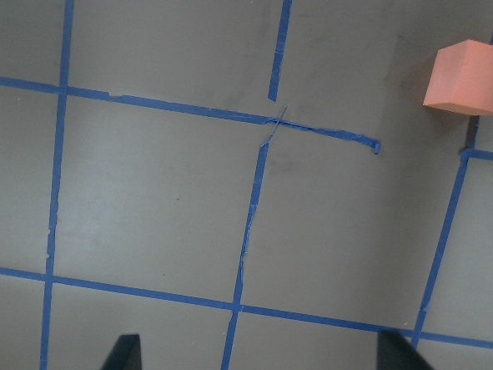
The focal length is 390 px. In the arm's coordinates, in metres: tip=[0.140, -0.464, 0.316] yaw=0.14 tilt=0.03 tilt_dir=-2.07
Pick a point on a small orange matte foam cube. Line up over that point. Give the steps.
Small orange matte foam cube: pixel (460, 88)
Spot straight below the gripper: (244, 215)
Error right in the picture ≈ 0.219 m
Error up in the picture ≈ 0.138 m
Picture right, in the arm's axes = (cos(yaw), sin(yaw)) = (cos(0.14), sin(0.14)) = (0.990, 0.140)
Picture up, in the arm's axes = (-sin(yaw), cos(yaw)) = (-0.140, 0.990)
Move = error right × picture right + error up × picture up = 0.219 × (0.990, 0.140) + 0.138 × (-0.140, 0.990) = (0.197, 0.167) m
New position = tip + move = (0.140, -0.464) + (0.197, 0.167) = (0.337, -0.297) m
Distance to move = √(0.197² + 0.167²) = 0.258 m
Already lined up (within 0.02 m)? 0.258 ≥ 0.02, so no
